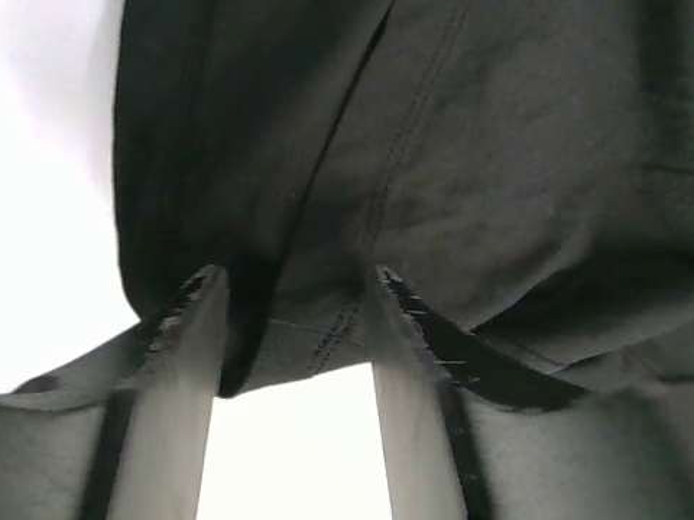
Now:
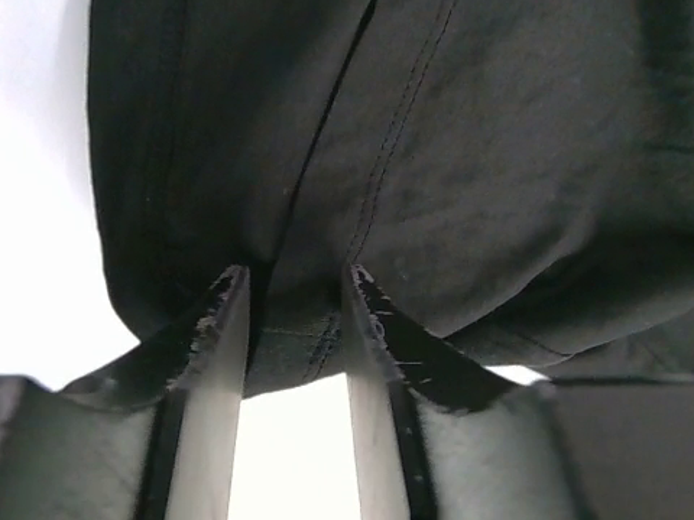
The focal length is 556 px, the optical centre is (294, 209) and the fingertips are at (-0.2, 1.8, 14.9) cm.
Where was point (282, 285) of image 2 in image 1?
[291, 283]
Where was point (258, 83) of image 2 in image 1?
[273, 98]
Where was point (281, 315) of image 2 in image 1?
[289, 310]
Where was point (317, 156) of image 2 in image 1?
[326, 164]
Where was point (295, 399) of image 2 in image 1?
[302, 392]
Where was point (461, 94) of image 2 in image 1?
[464, 110]
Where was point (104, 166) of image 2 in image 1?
[125, 169]
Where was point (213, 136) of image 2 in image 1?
[230, 146]
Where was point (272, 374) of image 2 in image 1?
[277, 364]
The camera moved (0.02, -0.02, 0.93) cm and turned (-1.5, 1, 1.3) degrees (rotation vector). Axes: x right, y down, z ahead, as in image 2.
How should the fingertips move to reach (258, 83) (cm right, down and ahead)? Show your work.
Match in image 1: (273, 98)
Lens distortion: small
Without the rotation = (273, 98) rotated by (1.5, -1, -1.3) degrees = (260, 83)
Parallax in x = 260 - 258 = 2 px, too small to triangulate
Depth by eye ≈ 13.6 cm
Right of the camera = (x - centre x) · depth / focal length = (258 - 294) · 13.6 / 556 = -0.9 cm
Down from the camera = (y - centre y) · depth / focal length = (83 - 209) · 13.6 / 556 = -3.1 cm
From the fingertips = (right, down, depth) - fingertips = (-0.9, -3.1, 13.6) - (-0.2, 1.8, 14.9) = (-0.7, -4.9, -1.3) cm
Would closing now pinch that exact spot? no
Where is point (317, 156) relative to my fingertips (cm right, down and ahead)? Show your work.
Match in image 1: (326, 164)
Lens distortion: small
Without the rotation = (326, 164) rotated by (1.5, -1, -1.3) degrees = (315, 149)
Parallax in y = 149 - 156 = -7 px, too small to triangulate
Depth by eye ≈ 14.5 cm
Right of the camera = (x - centre x) · depth / focal length = (317 - 294) · 14.5 / 556 = 0.6 cm
Down from the camera = (y - centre y) · depth / focal length = (156 - 209) · 14.5 / 556 = -1.4 cm
From the fingertips = (right, down, depth) - fingertips = (0.6, -1.4, 14.5) - (-0.2, 1.8, 14.9) = (0.8, -3.2, -0.4) cm
Would closing now pinch that exact spot? no
